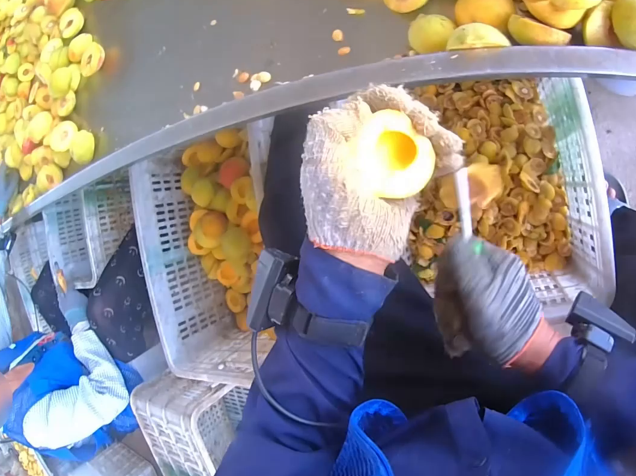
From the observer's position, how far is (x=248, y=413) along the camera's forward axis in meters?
0.33

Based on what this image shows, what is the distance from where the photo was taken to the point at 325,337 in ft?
0.97

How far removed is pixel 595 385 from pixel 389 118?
0.903 ft

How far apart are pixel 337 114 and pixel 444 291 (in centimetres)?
17.2

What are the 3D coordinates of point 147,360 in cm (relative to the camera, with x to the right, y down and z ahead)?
(-52.5, 34.5, 98.2)

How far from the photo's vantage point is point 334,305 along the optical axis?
28.1 centimetres

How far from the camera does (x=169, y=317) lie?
31.89 inches

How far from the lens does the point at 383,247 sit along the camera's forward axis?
0.901 feet

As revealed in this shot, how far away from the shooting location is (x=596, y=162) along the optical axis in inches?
14.53

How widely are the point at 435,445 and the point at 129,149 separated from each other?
1.741 feet

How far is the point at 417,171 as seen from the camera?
270mm

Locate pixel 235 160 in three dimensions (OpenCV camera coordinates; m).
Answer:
(-0.178, -0.165, 0.762)

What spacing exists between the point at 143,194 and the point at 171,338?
334 mm

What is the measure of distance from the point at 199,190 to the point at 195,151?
0.310ft

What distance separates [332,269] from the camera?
0.27 metres

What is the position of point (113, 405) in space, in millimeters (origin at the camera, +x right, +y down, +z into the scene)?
(-535, 393, 760)

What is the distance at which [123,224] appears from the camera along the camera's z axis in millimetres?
1021
